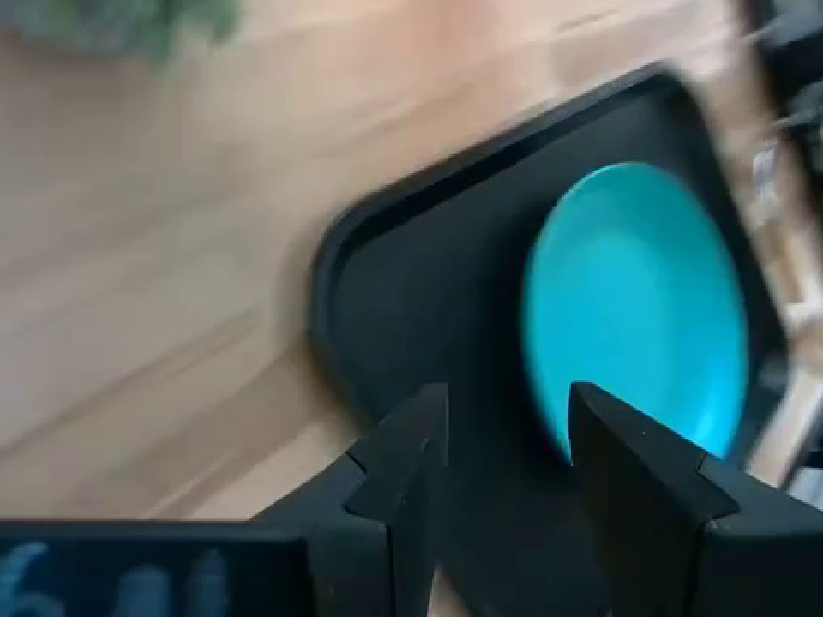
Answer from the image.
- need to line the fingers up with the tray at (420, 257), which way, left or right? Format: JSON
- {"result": "left"}
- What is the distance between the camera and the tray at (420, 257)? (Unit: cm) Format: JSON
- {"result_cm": 33.6}
